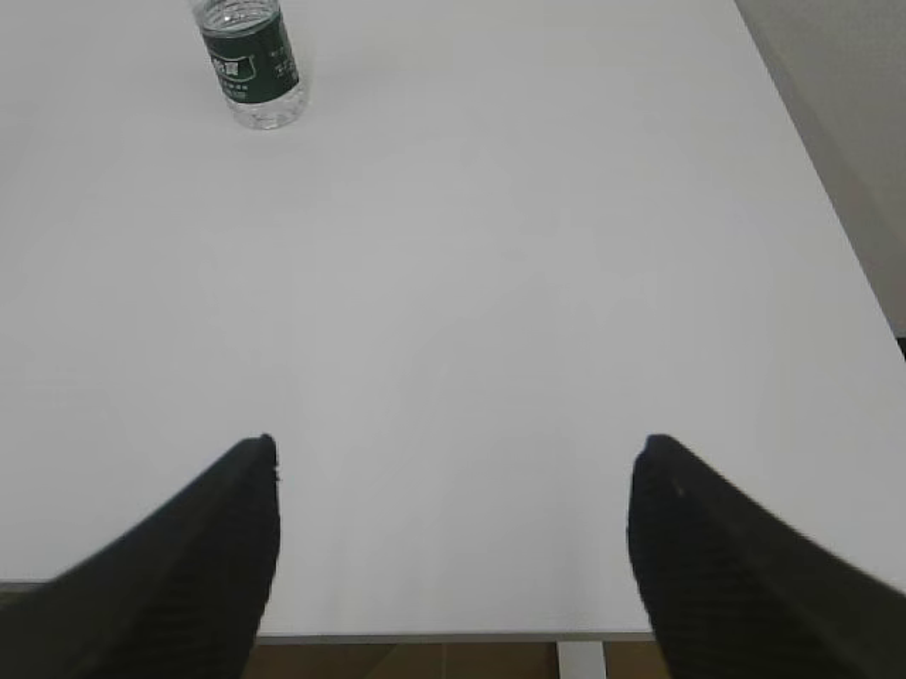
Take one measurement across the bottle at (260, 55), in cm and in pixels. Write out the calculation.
Physical span ≈ 5.8 cm
Edge pixels: (214, 70), (291, 46)
Span in pixels = √((291 - 214)² + (70 - 46)²) = 81 px
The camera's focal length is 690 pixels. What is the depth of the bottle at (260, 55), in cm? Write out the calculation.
Depth = focal length × physical span / span in pixels = 690 × 5.8 / 81 = 49.4 cm
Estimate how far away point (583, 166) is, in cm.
50.3
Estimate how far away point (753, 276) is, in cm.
43.5
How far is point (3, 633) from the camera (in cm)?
6.7
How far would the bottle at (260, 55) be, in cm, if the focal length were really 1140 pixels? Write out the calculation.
Depth = focal length × physical span / span in pixels = 1140 × 5.8 / 81 = 81.6 cm
